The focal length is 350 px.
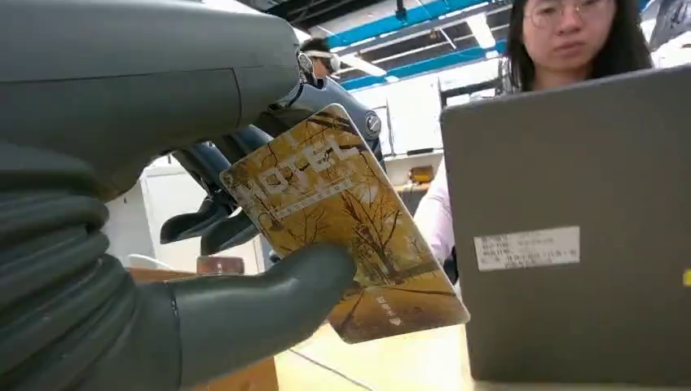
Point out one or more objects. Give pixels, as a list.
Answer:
- hotel key card (342, 224)

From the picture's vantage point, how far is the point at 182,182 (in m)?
0.487

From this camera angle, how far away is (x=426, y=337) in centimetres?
36.5

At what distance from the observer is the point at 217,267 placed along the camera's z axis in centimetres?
24.7
